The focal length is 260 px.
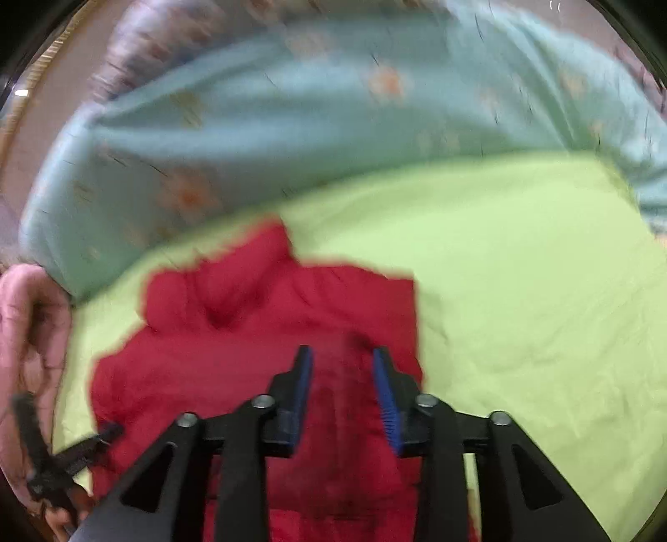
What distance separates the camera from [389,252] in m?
0.298

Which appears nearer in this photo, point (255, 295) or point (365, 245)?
point (255, 295)

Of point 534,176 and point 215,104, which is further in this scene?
point 534,176

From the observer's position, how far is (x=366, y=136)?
0.303 m

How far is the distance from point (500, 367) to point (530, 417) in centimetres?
5.6

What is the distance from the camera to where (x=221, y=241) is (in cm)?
37.4

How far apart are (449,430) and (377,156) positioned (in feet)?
1.127

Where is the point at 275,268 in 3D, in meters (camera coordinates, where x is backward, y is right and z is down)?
(-0.289, -0.072, -0.020)

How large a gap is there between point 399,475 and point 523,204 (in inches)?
13.73

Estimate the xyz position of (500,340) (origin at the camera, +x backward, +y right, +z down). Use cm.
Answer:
(-19.8, 14.9, 5.0)

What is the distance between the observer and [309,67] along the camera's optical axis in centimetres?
24.5

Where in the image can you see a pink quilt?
[29, 316]

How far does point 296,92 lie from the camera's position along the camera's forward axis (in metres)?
0.258

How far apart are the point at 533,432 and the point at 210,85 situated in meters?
0.513

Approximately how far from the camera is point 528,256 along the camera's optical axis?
23.3 centimetres

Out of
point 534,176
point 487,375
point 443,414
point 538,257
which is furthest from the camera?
point 534,176

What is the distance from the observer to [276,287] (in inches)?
10.96

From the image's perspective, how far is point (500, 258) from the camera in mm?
244

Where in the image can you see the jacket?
(249,333)
